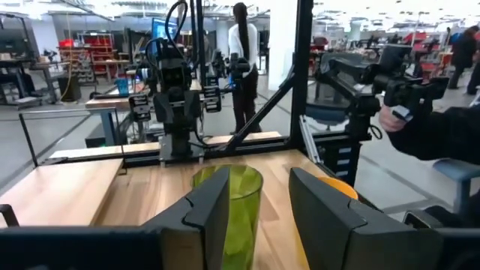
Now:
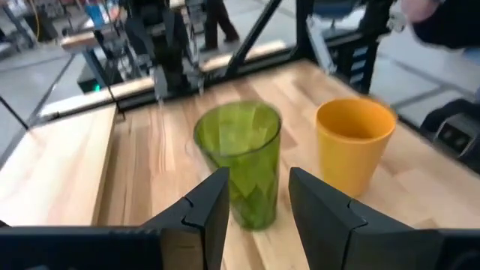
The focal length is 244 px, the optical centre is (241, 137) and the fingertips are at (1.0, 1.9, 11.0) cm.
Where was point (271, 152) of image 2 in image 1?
[250, 206]
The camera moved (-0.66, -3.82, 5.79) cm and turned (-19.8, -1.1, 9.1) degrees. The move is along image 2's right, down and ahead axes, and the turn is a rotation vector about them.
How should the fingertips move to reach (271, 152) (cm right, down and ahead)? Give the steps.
Same point in image 1: (250, 206)
Lens distortion: small
Corrected for the turn = (250, 206) rotated by (19.8, 1.1, -9.1) degrees = (258, 118)
Disparity in y = 118 − 152 = -34 px
Pixels from centre = 118 − 137 = -19 px
Depth = (focal length × move down − pixels from centre × move ahead) ÷ disparity = (244 × (-3.82) − (-19) × 5.79) ÷ (-34) = (-932.08 − (-110.01)) ÷ (-34) = -822.07 ÷ (-34) = 24.2 cm
Right of the camera = (x − centre x) × depth ÷ focal length = (271 − 241) × 24.2 ÷ 244 = 3.0 cm
Down from the camera = (y − centre y) × depth ÷ focal length = (152 − 137) × 24.2 ÷ 244 = 1.5 cm
From the fingertips = (right, down, depth) − fingertips = (3.0, 1.5, 24.2) − (1.0, 1.9, 11.0) = (2.0, -0.4, 13.2) cm
Between the fingers? no
